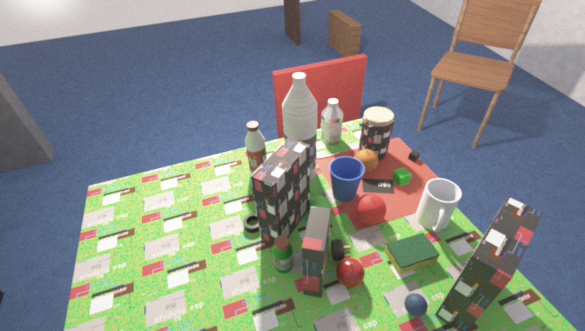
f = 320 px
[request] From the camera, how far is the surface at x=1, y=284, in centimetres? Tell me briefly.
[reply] Its depth is about 157.0 centimeters.
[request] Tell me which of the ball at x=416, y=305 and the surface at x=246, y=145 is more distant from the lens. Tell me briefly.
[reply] I'd go with the surface at x=246, y=145.
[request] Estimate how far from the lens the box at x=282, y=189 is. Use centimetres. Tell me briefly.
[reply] That's 64.9 centimeters.
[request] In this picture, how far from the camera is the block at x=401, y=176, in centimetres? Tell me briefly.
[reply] Estimated at 86.4 centimeters.
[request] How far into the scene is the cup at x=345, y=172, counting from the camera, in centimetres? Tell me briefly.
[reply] Maybe 86.4 centimeters.
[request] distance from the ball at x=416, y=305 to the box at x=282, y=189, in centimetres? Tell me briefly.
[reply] That's roughly 33.8 centimeters.
